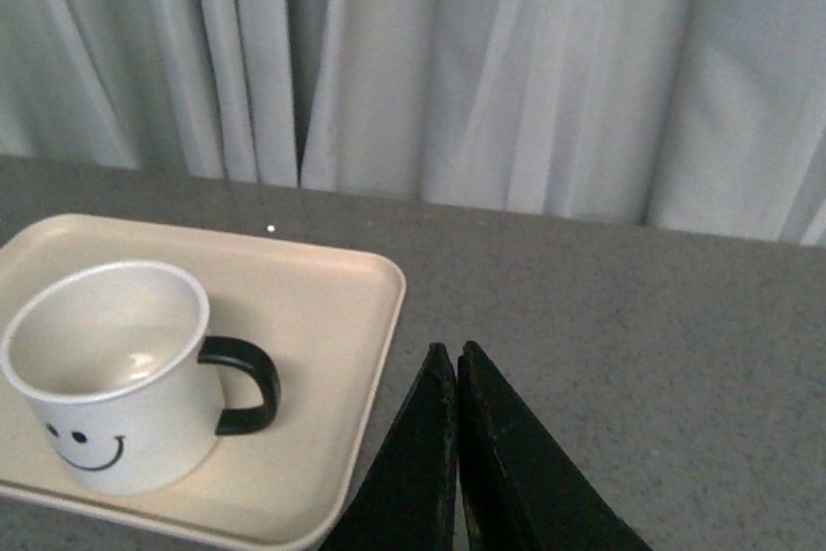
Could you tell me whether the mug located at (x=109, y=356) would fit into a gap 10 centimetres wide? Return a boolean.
True

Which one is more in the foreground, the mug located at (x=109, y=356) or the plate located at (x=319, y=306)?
mug

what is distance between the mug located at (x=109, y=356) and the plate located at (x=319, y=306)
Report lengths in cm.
14.0

